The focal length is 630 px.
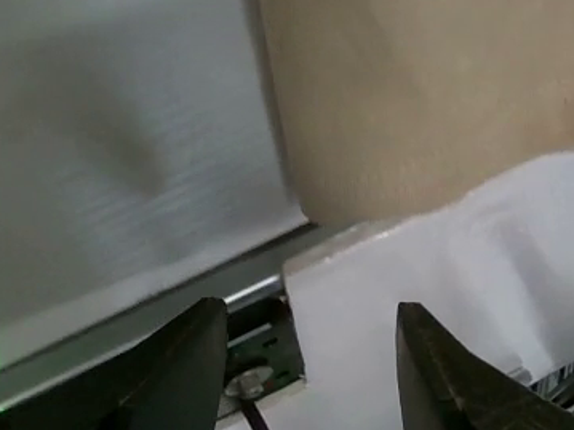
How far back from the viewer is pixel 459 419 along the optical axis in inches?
3.01

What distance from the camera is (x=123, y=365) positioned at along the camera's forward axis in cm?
10.2

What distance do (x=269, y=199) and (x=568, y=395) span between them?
0.93 m

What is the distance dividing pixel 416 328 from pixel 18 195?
7.9 cm

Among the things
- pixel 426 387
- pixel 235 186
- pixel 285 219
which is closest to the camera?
pixel 426 387

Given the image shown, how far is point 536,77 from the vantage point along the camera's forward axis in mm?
149

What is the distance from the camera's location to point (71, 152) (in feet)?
0.39

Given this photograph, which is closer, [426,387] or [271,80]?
[426,387]

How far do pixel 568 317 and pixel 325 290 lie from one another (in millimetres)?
330

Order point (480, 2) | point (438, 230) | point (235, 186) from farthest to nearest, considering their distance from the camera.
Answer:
1. point (438, 230)
2. point (235, 186)
3. point (480, 2)

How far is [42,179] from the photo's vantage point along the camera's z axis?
12.0 cm

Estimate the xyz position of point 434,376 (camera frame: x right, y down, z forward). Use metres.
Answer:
(0.023, 0.025, 0.094)

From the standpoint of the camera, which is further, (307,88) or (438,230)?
(438,230)

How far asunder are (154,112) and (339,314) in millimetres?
133

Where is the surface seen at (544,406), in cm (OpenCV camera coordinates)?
(3.4, 2.6, 8.0)

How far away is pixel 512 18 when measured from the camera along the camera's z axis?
13.2 centimetres

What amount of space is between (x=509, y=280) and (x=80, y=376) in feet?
0.80

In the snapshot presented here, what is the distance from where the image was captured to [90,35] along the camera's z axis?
3.96 inches

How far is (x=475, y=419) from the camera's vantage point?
0.248 ft

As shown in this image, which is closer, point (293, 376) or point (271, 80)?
point (271, 80)

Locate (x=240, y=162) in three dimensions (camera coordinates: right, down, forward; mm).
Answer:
(-10, -12, 142)

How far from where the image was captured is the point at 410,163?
14.8 centimetres

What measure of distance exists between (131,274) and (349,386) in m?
0.19
